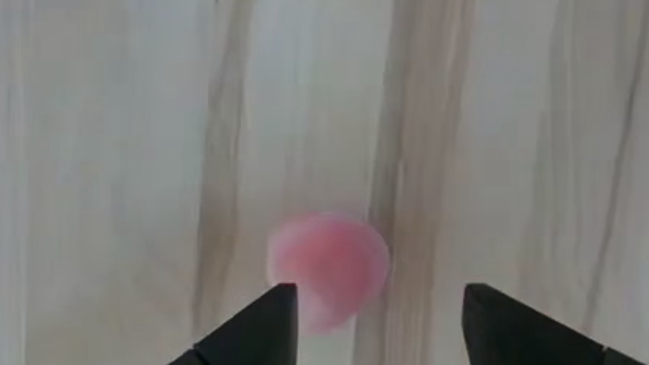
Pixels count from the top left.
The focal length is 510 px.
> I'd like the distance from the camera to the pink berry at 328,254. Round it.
Roughly 6 inches.
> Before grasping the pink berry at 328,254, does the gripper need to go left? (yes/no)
Yes.
